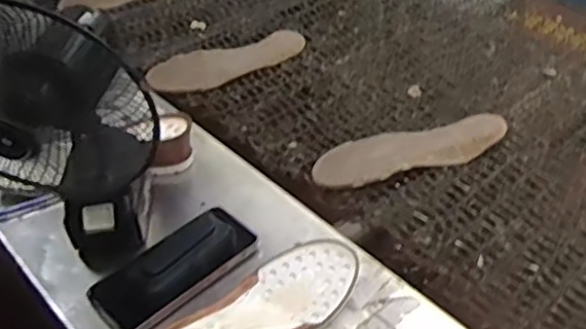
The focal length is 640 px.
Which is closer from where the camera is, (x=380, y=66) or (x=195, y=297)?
(x=195, y=297)

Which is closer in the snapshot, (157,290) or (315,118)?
(157,290)

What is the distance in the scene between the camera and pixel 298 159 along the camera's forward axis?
0.844 meters

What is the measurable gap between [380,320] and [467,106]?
418 mm

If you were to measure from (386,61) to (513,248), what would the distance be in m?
0.422

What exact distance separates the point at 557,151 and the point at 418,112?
0.204 m

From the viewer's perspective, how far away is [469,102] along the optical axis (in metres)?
0.926

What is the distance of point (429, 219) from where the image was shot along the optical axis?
2.433 feet

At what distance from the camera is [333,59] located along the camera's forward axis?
1055 millimetres

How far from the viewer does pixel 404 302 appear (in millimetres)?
635

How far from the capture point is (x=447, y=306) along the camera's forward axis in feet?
2.120

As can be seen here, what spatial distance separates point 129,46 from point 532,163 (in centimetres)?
68.7

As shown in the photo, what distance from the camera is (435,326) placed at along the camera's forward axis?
0.614 meters

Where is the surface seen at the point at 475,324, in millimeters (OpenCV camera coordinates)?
(182, 159, 632)

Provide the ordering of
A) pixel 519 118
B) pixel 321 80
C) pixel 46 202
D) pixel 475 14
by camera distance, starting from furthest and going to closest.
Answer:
pixel 475 14, pixel 321 80, pixel 519 118, pixel 46 202

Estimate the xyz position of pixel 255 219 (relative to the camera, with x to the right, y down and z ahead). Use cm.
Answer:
(-4.0, 6.0, 72.6)

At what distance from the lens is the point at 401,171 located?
78.5cm

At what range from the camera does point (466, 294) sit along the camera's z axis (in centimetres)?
66.1

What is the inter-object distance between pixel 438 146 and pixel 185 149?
31.8 centimetres

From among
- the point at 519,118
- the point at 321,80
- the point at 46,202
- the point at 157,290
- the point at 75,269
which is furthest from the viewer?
the point at 321,80

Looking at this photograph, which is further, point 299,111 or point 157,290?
point 299,111

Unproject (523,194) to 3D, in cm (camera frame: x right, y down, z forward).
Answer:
(28.8, 3.8, 77.3)

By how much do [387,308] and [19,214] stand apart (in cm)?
43.5
